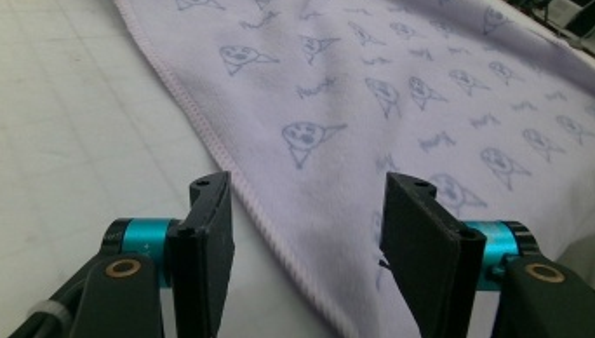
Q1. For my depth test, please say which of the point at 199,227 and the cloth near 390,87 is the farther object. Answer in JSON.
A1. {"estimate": "cloth near 390,87"}

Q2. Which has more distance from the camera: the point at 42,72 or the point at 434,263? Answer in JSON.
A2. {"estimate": "point at 42,72"}

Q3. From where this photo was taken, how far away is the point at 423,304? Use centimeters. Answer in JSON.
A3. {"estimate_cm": 7.9}

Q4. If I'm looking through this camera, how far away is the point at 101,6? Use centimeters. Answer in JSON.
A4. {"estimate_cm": 18.5}

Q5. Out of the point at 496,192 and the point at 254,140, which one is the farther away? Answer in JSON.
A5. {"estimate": "point at 496,192"}

